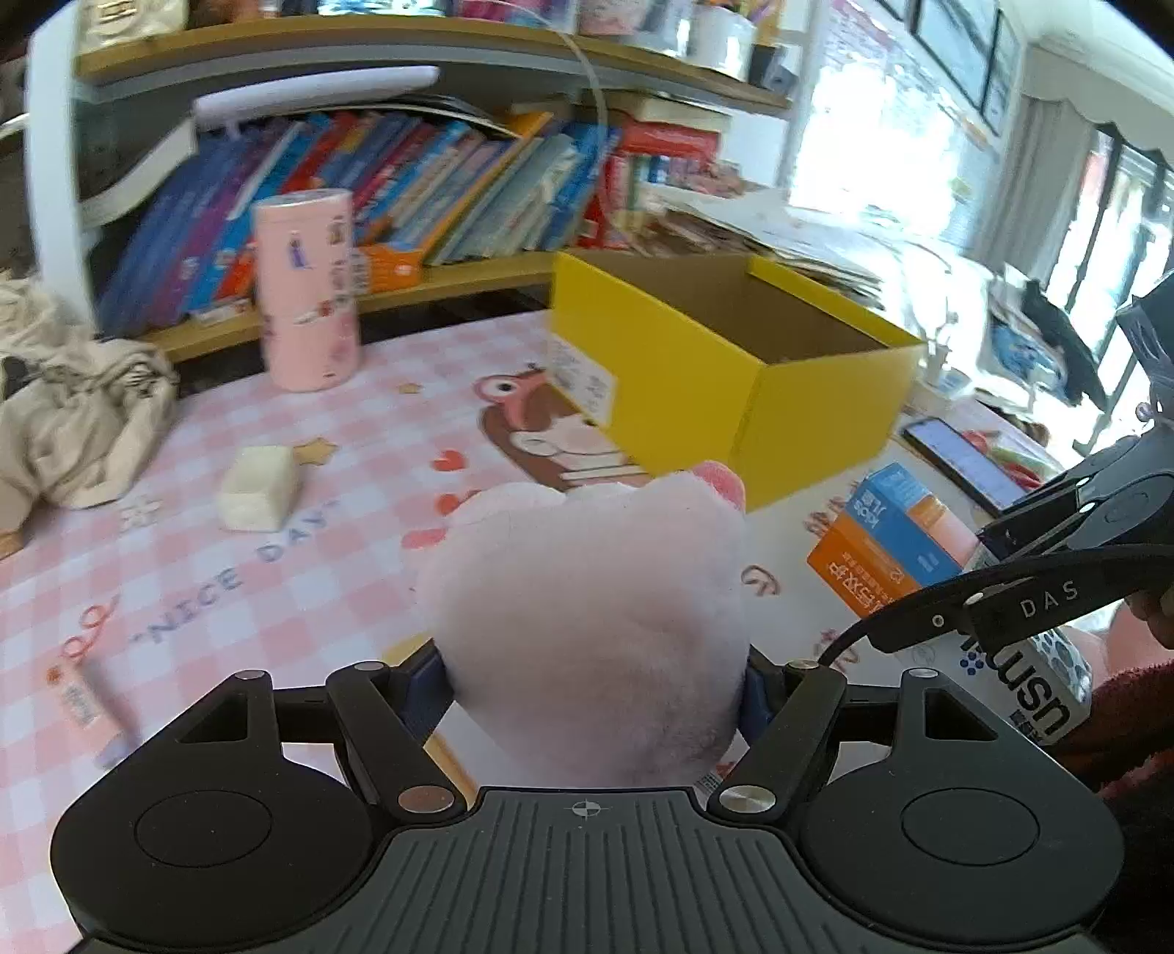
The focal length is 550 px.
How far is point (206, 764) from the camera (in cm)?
5.7
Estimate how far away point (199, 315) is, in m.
0.412
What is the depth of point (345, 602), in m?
0.269
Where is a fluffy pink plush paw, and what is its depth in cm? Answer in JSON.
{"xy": [595, 624], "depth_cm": 10.7}
